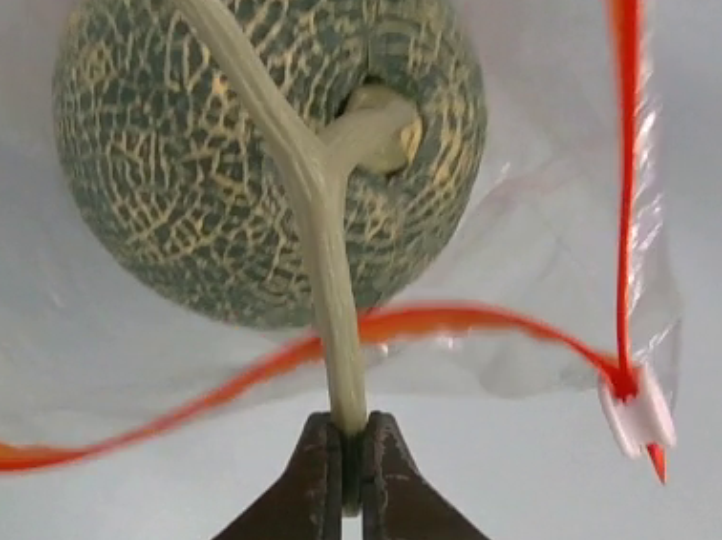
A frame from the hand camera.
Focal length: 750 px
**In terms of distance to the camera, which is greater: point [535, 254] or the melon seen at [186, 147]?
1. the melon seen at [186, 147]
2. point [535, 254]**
2

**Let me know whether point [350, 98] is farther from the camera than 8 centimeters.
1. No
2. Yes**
2

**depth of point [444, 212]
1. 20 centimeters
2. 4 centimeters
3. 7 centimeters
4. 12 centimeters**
1

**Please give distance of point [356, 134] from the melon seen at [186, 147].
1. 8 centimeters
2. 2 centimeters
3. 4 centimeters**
3

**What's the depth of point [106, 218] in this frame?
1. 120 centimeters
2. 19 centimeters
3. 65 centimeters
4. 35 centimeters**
2

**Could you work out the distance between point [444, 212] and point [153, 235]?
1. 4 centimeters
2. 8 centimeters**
2

